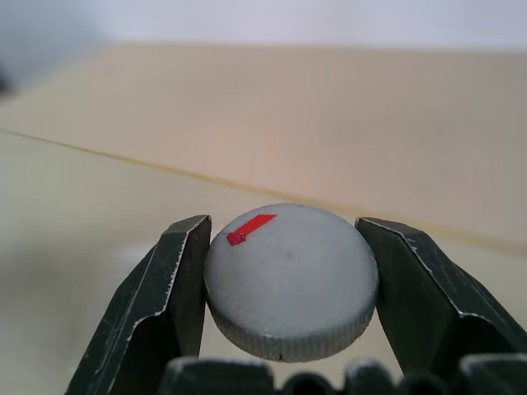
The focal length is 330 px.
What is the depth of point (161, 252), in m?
0.07
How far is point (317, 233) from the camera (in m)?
0.09
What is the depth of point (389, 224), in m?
0.09
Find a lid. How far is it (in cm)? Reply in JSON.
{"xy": [289, 279], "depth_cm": 7.8}
